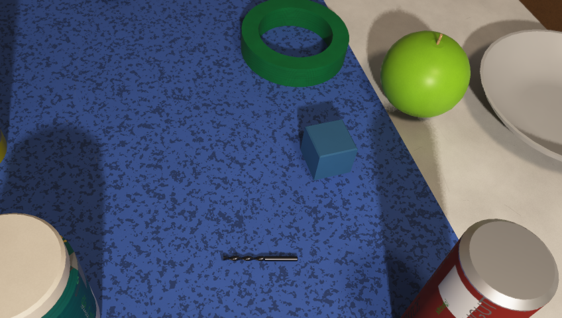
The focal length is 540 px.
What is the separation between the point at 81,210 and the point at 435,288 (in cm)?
27.4

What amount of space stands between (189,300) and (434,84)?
0.888 feet

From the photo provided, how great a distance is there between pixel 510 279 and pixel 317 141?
0.207m

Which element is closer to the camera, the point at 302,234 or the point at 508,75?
the point at 302,234

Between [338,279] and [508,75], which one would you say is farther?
[508,75]

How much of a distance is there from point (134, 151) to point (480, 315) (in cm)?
30.7

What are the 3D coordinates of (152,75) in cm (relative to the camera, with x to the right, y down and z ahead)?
(-12.4, -8.1, 52.0)

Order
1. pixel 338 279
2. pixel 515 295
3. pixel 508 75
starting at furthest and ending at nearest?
pixel 508 75 > pixel 338 279 > pixel 515 295

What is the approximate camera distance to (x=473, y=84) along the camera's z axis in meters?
0.557

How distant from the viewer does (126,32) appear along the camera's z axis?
1.815 ft

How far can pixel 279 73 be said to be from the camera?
0.518 meters

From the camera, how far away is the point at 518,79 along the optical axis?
0.560 metres

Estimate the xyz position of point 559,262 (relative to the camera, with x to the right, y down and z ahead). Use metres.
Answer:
(0.227, 0.084, 0.439)

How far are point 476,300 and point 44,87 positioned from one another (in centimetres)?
41.3

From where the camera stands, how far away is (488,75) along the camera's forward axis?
0.535 meters

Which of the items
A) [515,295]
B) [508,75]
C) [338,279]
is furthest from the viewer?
[508,75]

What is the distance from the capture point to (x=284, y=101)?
0.516 metres

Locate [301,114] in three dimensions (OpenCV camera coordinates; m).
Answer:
(0.020, -0.042, 0.508)

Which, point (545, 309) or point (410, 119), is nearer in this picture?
point (545, 309)

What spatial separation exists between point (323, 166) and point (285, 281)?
102 mm

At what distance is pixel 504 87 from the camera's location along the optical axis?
0.547m

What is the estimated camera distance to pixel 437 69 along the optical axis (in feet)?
1.518

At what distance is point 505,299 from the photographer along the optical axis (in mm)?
268
